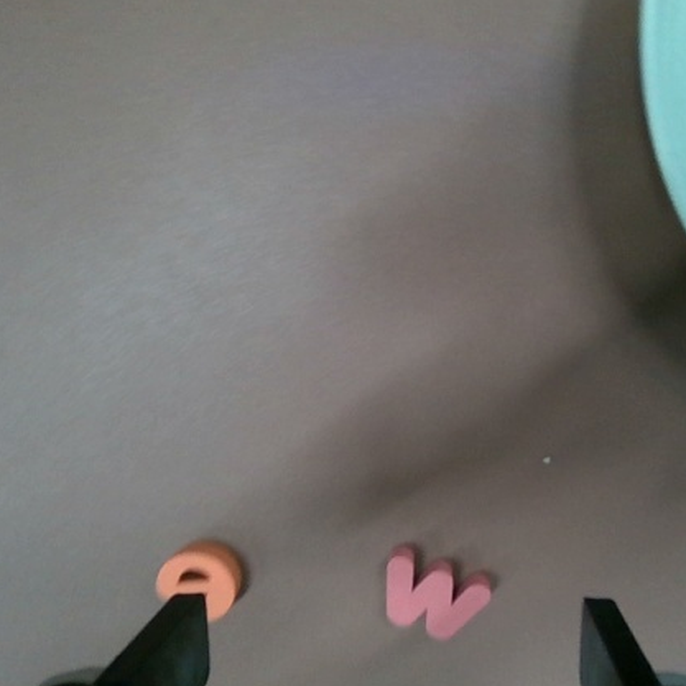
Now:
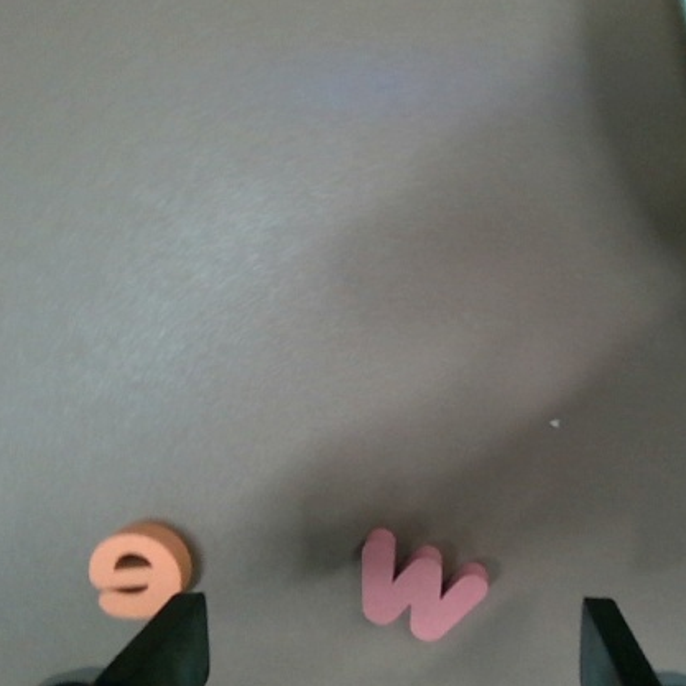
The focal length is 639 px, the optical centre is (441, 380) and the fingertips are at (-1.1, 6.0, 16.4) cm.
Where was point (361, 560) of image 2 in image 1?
[386, 571]
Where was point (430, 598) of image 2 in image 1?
[443, 604]
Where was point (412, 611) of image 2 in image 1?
[427, 614]
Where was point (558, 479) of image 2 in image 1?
[548, 504]
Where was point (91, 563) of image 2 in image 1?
[158, 577]
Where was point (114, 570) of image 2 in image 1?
[178, 583]
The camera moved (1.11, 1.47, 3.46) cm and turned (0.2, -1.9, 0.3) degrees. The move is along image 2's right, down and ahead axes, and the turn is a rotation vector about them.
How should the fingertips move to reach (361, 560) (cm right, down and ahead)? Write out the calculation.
Same point in image 1: (386, 571)
Lens distortion: small
Without the rotation = (386, 571) rotated by (-0.2, 1.9, -0.3) degrees = (408, 573)
Disparity in x = 408 - 361 = 47 px
Pixels from centre = 408 - 441 = -33 px
Depth = (focal length × move right - pixels from centre × move ahead) / disparity = (639 × 1.11 - (-33) × 3.46) / 47 = (709.29 - (-114.18)) / 47 = 823.47 / 47 = 17.5 cm
Right of the camera = (x - centre x) × depth / focal length = (361 - 441) × 17.5 / 639 = -2.2 cm
Down from the camera = (y - centre y) × depth / focal length = (560 - 380) × 17.5 / 639 = 4.9 cm
From the fingertips = (right, down, depth) - fingertips = (-2.2, 4.9, 17.5) - (-1.1, 6.0, 16.4) = (-1.1, -1.1, 1.1) cm
Would the fingertips close on that exact spot? maybe
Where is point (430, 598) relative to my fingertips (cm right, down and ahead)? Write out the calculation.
Same point in image 1: (443, 604)
Lens distortion: small
Without the rotation = (443, 604) rotated by (-0.2, 1.9, -0.3) degrees = (465, 607)
Disparity in x = 465 - 430 = 35 px
Pixels from centre = 465 - 441 = 24 px
Depth = (focal length × move right - pixels from centre × move ahead) / disparity = (639 × 1.11 - 24 × 3.46) / 35 = (709.29 - 83.04) / 35 = 626.25 / 35 = 17.9 cm
Right of the camera = (x - centre x) × depth / focal length = (430 - 441) × 17.9 / 639 = -0.3 cm
Down from the camera = (y - centre y) × depth / focal length = (598 - 380) × 17.9 / 639 = 6.1 cm
From the fingertips = (right, down, depth) - fingertips = (-0.3, 6.1, 17.9) - (-1.1, 6.0, 16.4) = (0.8, 0.1, 1.5) cm
Would the fingertips close on that exact spot? maybe
